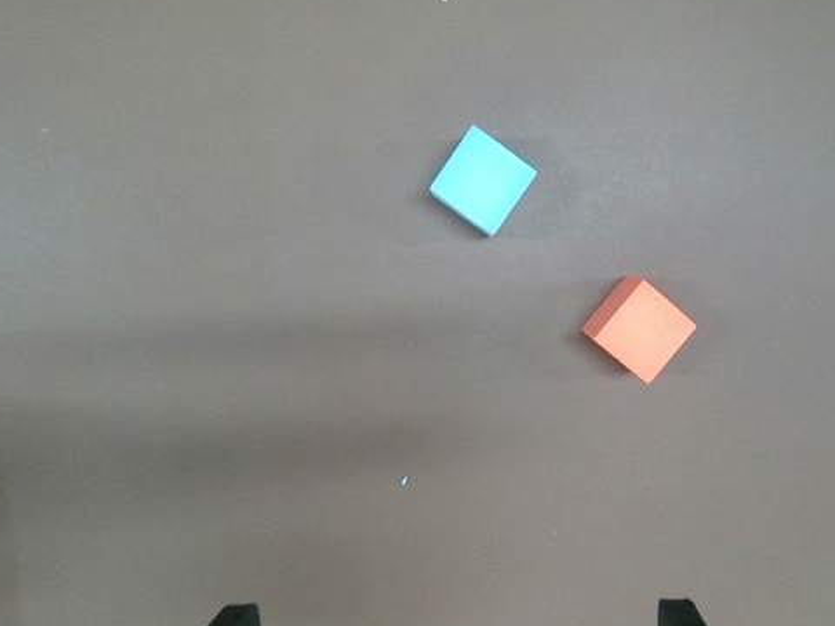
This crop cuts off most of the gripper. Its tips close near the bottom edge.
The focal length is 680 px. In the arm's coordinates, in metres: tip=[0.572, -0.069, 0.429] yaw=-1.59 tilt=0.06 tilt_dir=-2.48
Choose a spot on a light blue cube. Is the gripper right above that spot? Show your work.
Light blue cube: pixel (484, 181)
Spot straight below the gripper: (469, 356)
Gap right in the picture ~ 0.014 m
Gap up in the picture ~ 0.143 m
Picture right, in the arm's axes = (cos(yaw), sin(yaw)) = (cos(-1.59), sin(-1.59)) = (-0.019, -1.000)
Picture up, in the arm's axes = (-sin(yaw), cos(yaw)) = (1.000, -0.019)
Move = gap right * picture right + gap up * picture up = 0.014 * (-0.019, -1.000) + 0.143 * (1.000, -0.019) = (0.143, -0.017) m
Target = tip + move = (0.572, -0.069) + (0.143, -0.017) = (0.715, -0.086) m
Distance to move = sqrt(0.143**2 + (-0.017)**2) = 0.144 m
Lined up (within 0.02 m)? 0.144 >= 0.02, so no
